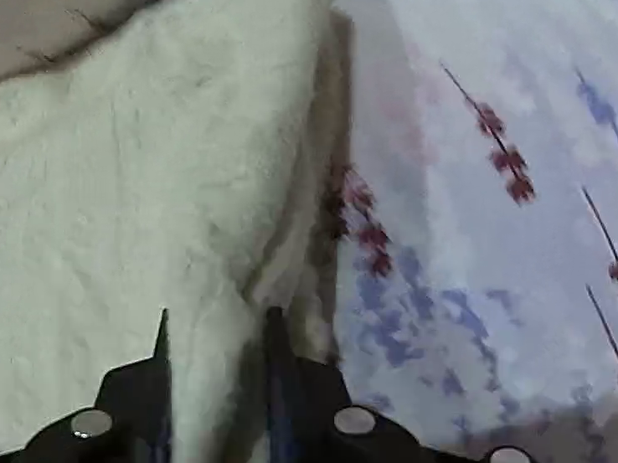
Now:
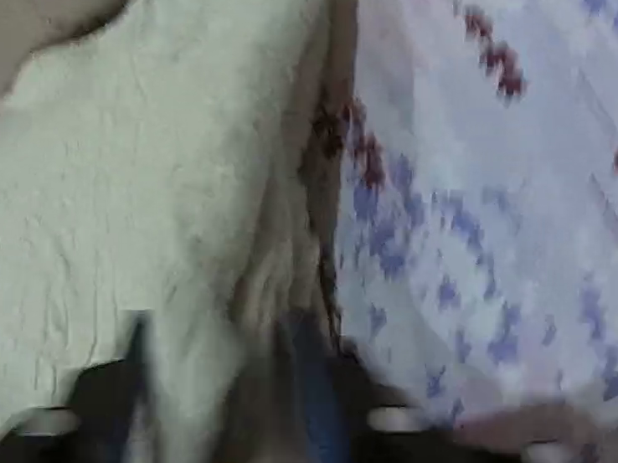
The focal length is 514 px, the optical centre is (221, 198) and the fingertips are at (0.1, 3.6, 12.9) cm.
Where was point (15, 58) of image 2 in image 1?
out of view
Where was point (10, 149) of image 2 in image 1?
out of view
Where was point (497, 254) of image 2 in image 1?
[499, 352]
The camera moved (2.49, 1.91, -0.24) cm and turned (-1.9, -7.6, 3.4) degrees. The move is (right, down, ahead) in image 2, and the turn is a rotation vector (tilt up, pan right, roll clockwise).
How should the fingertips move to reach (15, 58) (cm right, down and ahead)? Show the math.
Same point in image 1: out of view, so can't triangulate
Depth ≈ 31.6 cm
Right of the camera ≈ -13.8 cm
Down from the camera ≈ -9.4 cm
From the fingertips = (right, down, depth) - fingertips = (-13.8, -9.4, 31.6) - (0.1, 3.6, 12.9) = (-13.9, -13.0, 18.7) cm
Would the fingertips close on that exact spot? no
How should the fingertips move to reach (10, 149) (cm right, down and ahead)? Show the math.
Same point in image 1: out of view, so can't triangulate
Depth ≈ 25.2 cm
Right of the camera ≈ -11.0 cm
Down from the camera ≈ -2.6 cm
From the fingertips = (right, down, depth) - fingertips = (-11.0, -2.6, 25.2) - (0.1, 3.6, 12.9) = (-11.1, -6.2, 12.3) cm
Would the fingertips close on that exact spot? no
